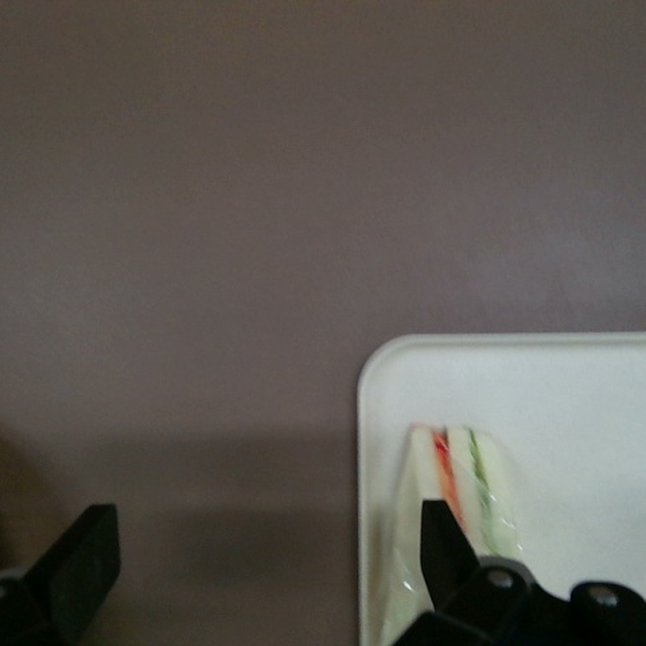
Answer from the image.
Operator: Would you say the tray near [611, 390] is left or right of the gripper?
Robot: Right.
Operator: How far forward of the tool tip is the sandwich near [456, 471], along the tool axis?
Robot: ~12.9 cm.
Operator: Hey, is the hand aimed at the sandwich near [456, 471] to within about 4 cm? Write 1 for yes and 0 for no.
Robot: 0
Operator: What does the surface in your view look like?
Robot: It is a plain, smooth, greyish-brown surface.
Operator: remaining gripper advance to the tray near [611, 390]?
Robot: ~13.7 cm.
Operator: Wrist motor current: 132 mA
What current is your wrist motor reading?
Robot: It reads 132 mA.
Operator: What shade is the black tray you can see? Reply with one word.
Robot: White
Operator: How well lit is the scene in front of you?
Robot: The scene is rather dim, with soft shadows in the lower left.
